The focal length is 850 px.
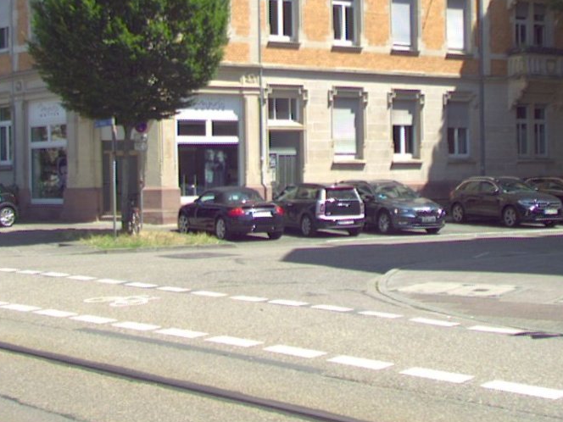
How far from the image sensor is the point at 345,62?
99.1 feet

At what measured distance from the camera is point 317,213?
2249cm

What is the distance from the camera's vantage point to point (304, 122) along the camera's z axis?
29.5 m

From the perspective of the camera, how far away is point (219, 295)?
37.2ft

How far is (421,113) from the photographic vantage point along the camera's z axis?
3198 cm

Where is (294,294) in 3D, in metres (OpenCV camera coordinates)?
(0.17, 1.10, 11.58)

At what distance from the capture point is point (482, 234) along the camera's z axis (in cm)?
2478

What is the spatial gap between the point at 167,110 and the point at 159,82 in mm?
838

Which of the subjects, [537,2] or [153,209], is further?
[537,2]

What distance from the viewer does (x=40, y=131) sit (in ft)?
98.5

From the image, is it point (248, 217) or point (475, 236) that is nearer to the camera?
point (248, 217)

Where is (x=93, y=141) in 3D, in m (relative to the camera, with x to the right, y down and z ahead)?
(-6.09, -2.19, 27.07)

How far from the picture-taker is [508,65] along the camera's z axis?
33.7m

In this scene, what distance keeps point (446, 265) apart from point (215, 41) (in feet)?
28.9

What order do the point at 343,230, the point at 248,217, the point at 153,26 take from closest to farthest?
the point at 153,26
the point at 248,217
the point at 343,230

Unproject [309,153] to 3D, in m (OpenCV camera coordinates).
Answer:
(0.98, -1.95, 29.55)

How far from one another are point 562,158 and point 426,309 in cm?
2701

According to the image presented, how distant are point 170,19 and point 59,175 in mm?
8703

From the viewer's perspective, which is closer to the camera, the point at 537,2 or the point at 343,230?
the point at 343,230

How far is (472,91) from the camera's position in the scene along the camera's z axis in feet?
109

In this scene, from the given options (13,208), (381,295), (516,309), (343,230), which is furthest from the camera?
(13,208)

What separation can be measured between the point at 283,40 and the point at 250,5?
1.81 m

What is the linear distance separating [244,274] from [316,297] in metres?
3.02
